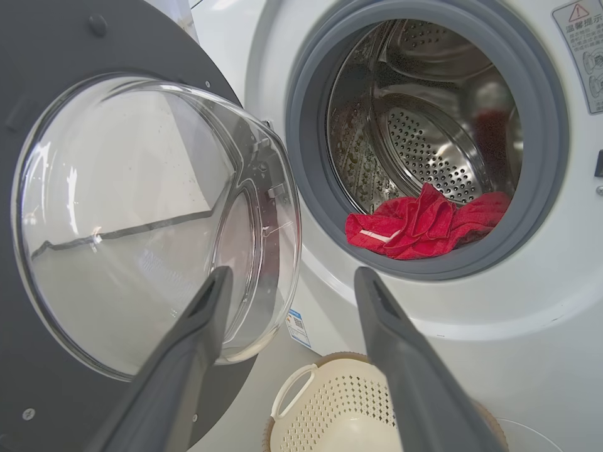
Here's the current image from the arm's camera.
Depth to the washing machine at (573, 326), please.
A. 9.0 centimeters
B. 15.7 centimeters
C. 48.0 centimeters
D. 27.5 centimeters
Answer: D
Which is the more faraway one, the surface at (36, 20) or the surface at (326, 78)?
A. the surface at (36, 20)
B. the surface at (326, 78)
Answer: B
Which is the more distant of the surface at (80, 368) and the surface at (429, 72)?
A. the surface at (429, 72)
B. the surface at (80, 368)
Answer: A
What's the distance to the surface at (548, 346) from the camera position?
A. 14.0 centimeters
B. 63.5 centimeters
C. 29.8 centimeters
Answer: C
